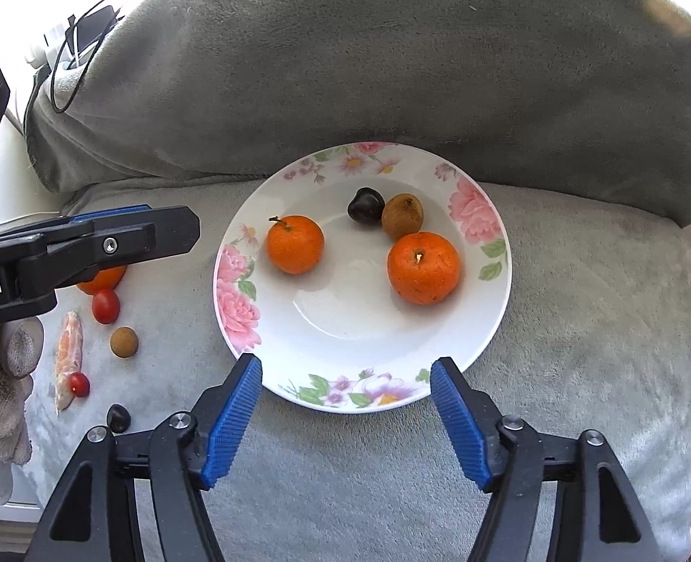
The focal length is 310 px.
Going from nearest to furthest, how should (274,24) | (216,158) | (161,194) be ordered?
(274,24)
(216,158)
(161,194)

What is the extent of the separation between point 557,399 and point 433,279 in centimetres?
10.7

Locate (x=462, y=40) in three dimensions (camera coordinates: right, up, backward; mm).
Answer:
(62, 127, -116)

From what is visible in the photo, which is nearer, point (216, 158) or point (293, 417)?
point (293, 417)

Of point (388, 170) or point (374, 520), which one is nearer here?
point (374, 520)

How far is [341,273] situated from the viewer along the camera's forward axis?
19.8cm

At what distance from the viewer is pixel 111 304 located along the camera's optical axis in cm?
21.7

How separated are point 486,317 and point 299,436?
0.402 ft

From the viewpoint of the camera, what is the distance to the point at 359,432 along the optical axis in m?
0.156

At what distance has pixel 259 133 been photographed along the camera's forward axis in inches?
8.10

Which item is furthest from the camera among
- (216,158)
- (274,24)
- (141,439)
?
(216,158)

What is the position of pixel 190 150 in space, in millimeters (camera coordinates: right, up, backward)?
(-139, 117, -232)

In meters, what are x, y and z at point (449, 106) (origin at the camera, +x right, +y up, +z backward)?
(0.065, 0.109, -0.161)

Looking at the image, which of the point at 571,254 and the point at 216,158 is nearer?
the point at 571,254

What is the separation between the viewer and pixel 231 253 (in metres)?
0.192

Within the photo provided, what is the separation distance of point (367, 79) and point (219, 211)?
0.548 ft

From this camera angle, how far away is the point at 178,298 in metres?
0.220

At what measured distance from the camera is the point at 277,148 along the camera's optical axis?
22.2cm

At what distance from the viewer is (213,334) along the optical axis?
200 mm

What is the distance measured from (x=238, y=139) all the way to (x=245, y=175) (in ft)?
0.193

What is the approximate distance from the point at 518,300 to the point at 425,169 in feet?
0.343

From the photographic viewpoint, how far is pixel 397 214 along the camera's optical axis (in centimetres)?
18.3

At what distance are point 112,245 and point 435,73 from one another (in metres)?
0.180
